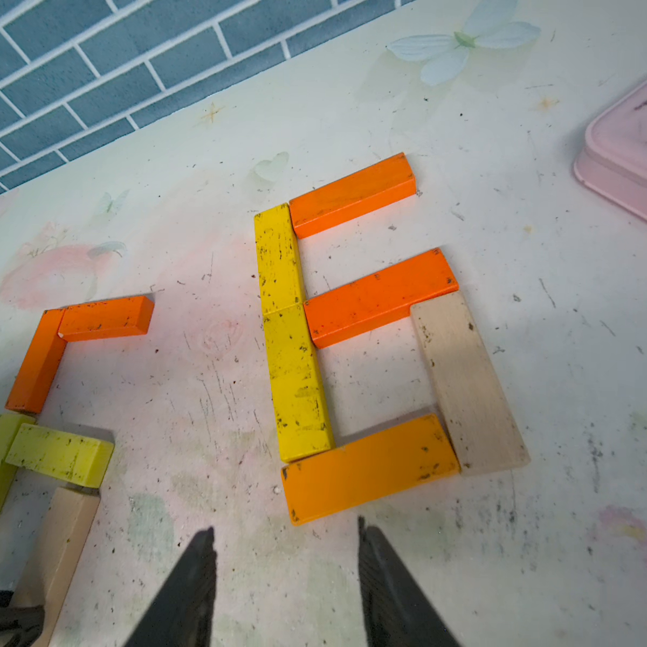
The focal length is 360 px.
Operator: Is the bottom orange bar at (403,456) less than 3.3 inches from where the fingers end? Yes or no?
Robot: no
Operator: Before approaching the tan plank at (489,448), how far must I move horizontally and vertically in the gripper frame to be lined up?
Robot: 3.9 inches right, 1.3 inches down
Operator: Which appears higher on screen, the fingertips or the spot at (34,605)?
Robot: the fingertips
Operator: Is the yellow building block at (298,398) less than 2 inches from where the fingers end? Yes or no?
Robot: no
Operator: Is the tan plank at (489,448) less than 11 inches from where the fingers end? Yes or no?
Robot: yes
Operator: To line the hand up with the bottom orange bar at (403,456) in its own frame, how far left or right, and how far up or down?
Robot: 2.5 inches right, 1.7 inches down
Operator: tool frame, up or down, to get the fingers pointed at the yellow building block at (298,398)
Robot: down
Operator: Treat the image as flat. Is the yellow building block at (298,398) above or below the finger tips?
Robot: above
